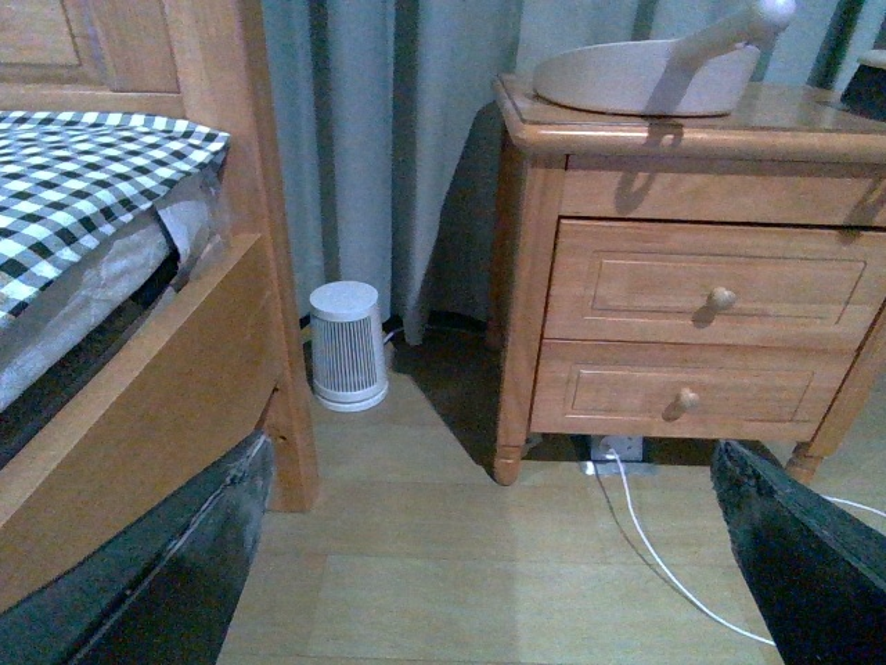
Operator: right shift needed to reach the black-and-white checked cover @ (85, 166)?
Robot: no
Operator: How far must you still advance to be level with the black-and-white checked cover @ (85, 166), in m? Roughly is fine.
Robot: 0.30 meters
